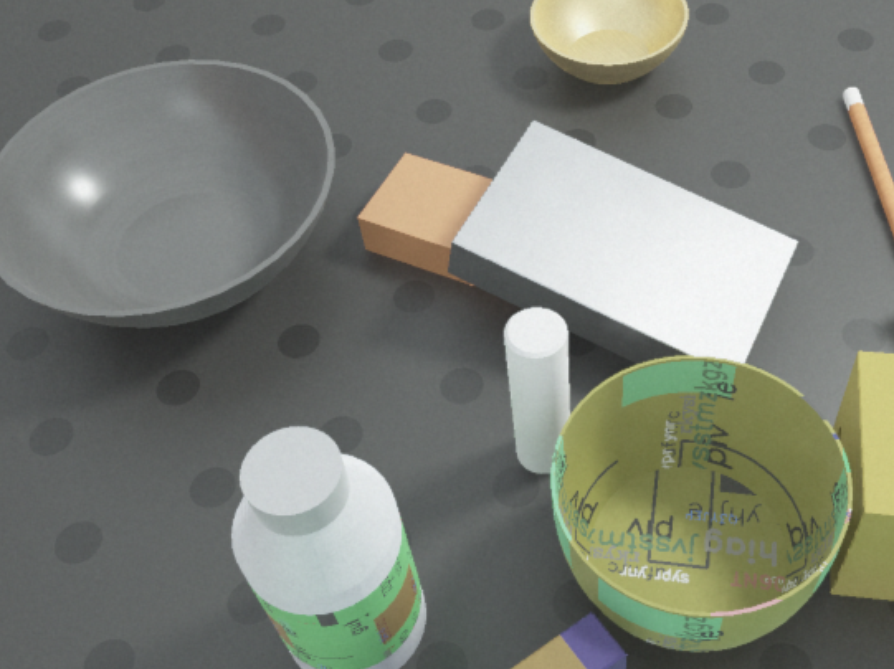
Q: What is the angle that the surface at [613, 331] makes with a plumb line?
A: 0°.
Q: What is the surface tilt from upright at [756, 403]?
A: 4°.
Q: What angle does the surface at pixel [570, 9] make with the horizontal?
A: 53°.
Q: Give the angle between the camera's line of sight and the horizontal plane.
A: 52°.
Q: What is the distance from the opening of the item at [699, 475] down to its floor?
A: 0.057 meters.
